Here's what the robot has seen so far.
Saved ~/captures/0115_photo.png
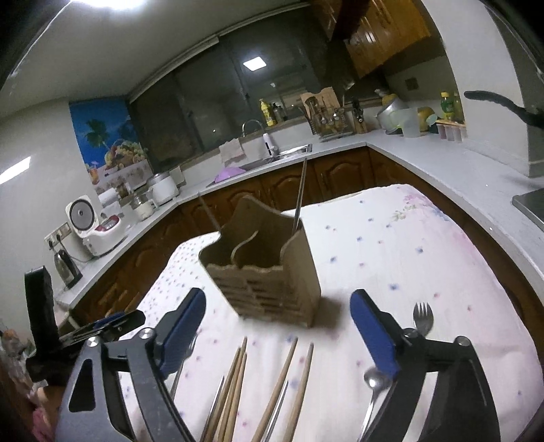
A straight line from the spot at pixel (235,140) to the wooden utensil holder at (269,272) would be 174 cm long.
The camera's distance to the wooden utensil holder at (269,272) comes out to 24 cm.
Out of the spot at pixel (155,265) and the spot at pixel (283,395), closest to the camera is the spot at pixel (283,395).
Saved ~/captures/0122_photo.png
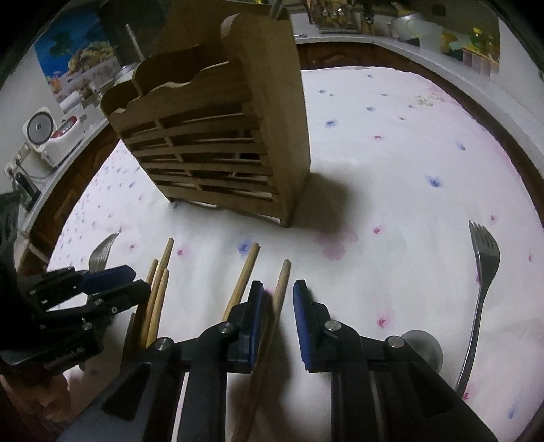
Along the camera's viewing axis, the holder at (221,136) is 10 cm out.
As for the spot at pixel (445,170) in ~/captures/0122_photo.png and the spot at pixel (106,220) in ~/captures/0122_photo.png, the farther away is the spot at pixel (106,220) in ~/captures/0122_photo.png.
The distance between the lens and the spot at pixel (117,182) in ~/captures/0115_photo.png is 158 cm.
